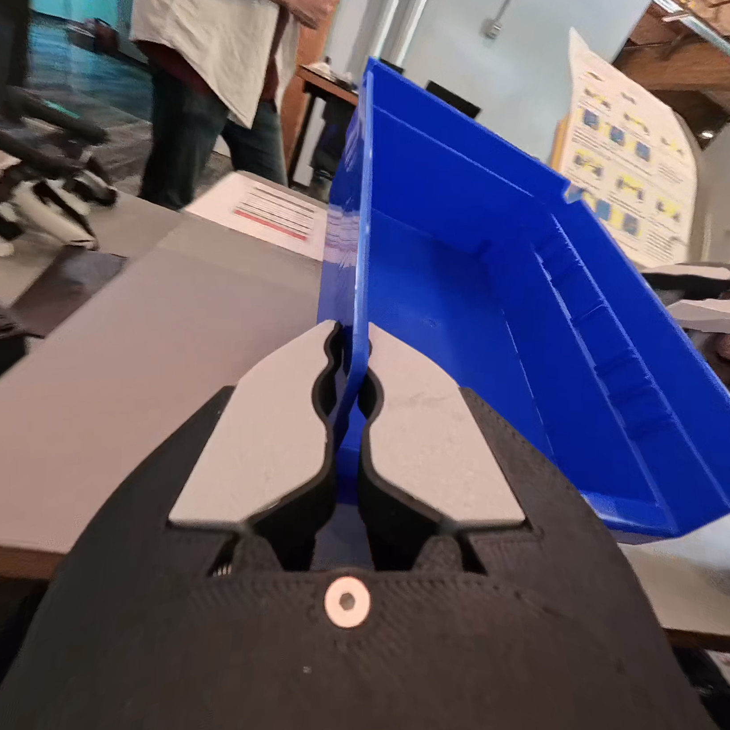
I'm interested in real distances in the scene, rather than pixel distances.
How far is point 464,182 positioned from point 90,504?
0.36 m

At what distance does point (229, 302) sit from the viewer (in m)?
0.35

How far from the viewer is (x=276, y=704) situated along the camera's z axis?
41 millimetres

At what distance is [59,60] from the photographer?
3.81 metres

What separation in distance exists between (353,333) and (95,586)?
0.269 feet

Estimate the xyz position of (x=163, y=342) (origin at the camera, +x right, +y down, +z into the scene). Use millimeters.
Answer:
(-158, -18, 273)

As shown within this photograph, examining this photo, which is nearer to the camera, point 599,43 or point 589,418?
point 589,418

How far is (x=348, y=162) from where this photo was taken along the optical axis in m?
0.23

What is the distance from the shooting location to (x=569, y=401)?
0.27 meters

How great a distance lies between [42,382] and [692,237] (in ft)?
2.95

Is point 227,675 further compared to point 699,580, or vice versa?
point 699,580

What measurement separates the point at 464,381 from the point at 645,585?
221 mm

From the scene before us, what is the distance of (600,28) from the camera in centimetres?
374.1

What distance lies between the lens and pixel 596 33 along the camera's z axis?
3762mm

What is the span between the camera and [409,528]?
69 mm

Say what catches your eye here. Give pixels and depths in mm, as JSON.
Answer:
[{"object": "empty blue box", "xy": [454, 296], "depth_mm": 318}, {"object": "person", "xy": [210, 42], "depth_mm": 860}, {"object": "white printed sheet", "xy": [265, 213], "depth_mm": 577}]

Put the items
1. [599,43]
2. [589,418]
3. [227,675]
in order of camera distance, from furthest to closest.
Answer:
[599,43]
[589,418]
[227,675]

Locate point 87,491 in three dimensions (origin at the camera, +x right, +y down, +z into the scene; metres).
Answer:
(-0.141, 0.063, 0.177)
